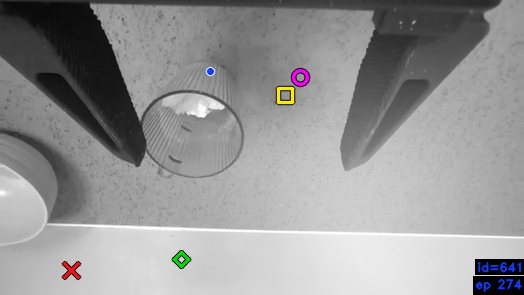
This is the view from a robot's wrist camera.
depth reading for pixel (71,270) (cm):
35.2
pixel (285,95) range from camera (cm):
32.0
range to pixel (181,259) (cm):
39.0
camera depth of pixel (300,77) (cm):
30.9
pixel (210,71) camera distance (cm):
25.7
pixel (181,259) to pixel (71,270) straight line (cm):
14.1
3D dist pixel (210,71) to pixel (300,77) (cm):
10.8
